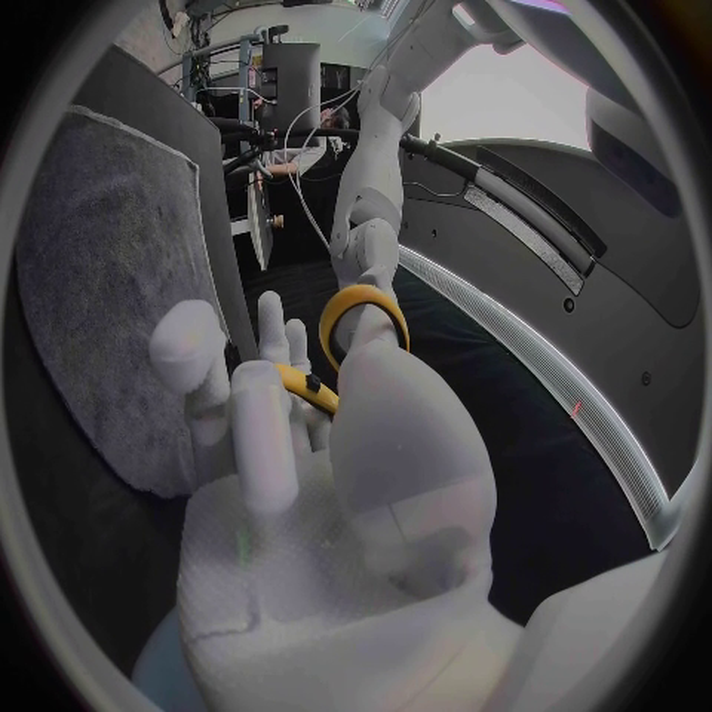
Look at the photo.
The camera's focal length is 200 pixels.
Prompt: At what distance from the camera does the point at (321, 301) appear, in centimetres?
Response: about 171.8 cm

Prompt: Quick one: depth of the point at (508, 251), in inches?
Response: about 45.2 in

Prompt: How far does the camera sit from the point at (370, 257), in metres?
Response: about 0.229 m

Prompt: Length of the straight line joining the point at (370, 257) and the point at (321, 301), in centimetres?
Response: about 154.1 cm

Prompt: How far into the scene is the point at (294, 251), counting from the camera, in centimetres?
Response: about 247.9 cm

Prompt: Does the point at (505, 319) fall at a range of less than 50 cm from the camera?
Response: nope

